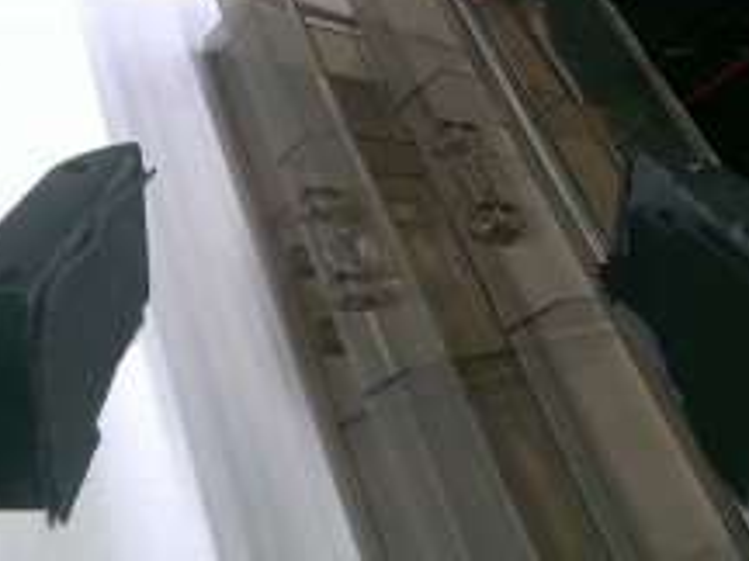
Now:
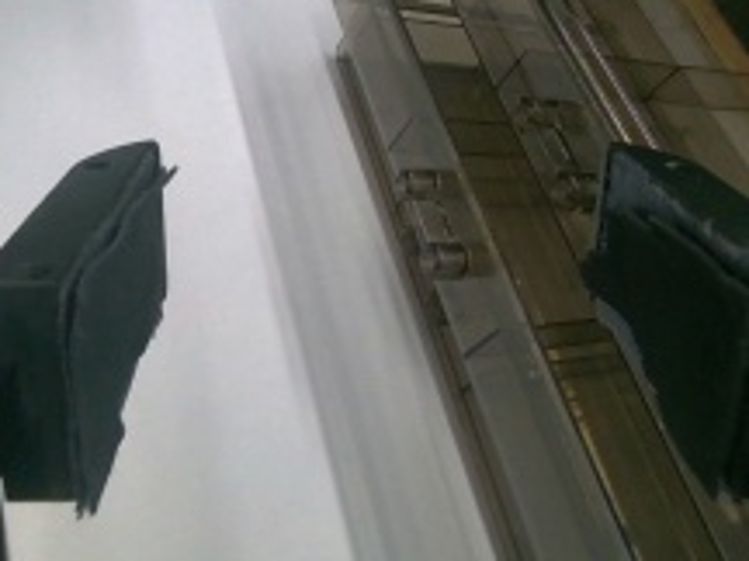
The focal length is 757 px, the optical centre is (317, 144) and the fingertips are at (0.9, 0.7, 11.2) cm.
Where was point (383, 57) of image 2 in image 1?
[267, 59]
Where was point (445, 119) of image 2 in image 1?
[353, 135]
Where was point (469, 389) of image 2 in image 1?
[356, 423]
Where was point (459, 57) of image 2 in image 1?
[344, 67]
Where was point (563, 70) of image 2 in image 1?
[483, 95]
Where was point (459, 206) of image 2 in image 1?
[365, 230]
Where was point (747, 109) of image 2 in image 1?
[604, 144]
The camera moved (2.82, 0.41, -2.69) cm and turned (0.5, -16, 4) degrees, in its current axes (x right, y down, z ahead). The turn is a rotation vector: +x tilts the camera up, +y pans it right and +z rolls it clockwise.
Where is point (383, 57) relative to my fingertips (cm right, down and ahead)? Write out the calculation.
Same point in image 1: (267, 59)
Lens distortion: small
Without the rotation = (267, 59) rotated by (-0.5, 16, -4) degrees = (475, 60)
Disparity in x = 475 − 383 = 92 px
Pixels from centre = 475 − 317 = 158 px
Depth = (focal length × move right − pixels from centre × move ahead) / disparity = (757 × 2.82 − 158 × (-2.69)) / 92 = (2134.74 − (-425.02)) / 92 = 2559.76 / 92 = 27.8 cm
Right of the camera = (x − centre x) × depth / focal length = (383 − 317) × 27.8 / 757 = 2.4 cm
Down from the camera = (y − centre y) × depth / focal length = (57 − 144) × 27.8 / 757 = -3.2 cm
From the fingertips = (right, down, depth) − fingertips = (2.4, -3.2, 27.8) − (0.9, 0.7, 11.2) = (1.5, -3.9, 16.6) cm
Is that point where the fingertips would close? no
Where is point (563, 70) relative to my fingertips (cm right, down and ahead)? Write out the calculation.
Same point in image 1: (483, 95)
Lens distortion: small
Without the rotation = (483, 95) rotated by (-0.5, 16, -4) degrees = (721, 76)
Disparity in x = 721 − 563 = 158 px
Pixels from centre = 721 − 317 = 404 px
Depth = (focal length × move right − pixels from centre × move ahead) / disparity = (757 × 2.82 − 404 × (-2.69)) / 158 = (2134.74 − (-1086.76)) / 158 = 3221.5 / 158 = 20.4 cm
Right of the camera = (x − centre x) × depth / focal length = (563 − 317) × 20.4 / 757 = 6.6 cm
Down from the camera = (y − centre y) × depth / focal length = (70 − 144) × 20.4 / 757 = -2.0 cm
From the fingertips = (right, down, depth) − fingertips = (6.6, -2.0, 20.4) − (0.9, 0.7, 11.2) = (5.7, -2.7, 9.2) cm
Is that point where the fingertips would close? no
